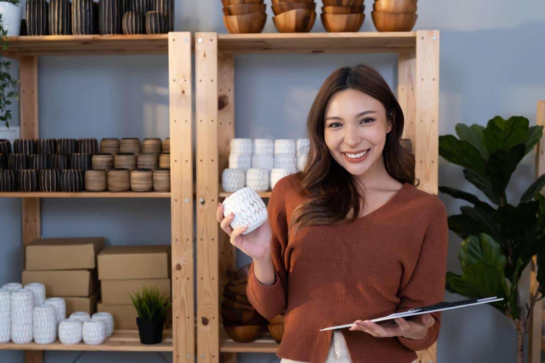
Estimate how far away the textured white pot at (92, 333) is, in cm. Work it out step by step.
Edges: (92, 318), (92, 345)
Actual span ~ 10.7 cm
Span in the image = 345 - 318 = 27 px
Focal length ~ 620 px
Depth = focal length * actual span / span in the image = 620 * 10.7 / 27 = 245.7 cm
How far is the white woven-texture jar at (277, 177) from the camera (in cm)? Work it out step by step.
Edges: (270, 189), (289, 172)
Actual span ~ 9.9 cm
Span in the image = sqrt((289 - 270)**2 + (189 - 172)**2) = 25 px
Depth = focal length * actual span / span in the image = 620 * 9.9 / 25 = 245.5 cm
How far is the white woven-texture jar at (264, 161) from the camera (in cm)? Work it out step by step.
Edges: (251, 162), (273, 162)
Actual span ~ 8.9 cm
Span in the image = 273 - 251 = 22 px
Depth = focal length * actual span / span in the image = 620 * 8.9 / 22 = 250.8 cm
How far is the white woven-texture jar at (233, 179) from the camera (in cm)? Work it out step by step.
Edges: (231, 168), (231, 192)
Actual span ~ 9.7 cm
Span in the image = 192 - 168 = 24 px
Depth = focal length * actual span / span in the image = 620 * 9.7 / 24 = 250.6 cm
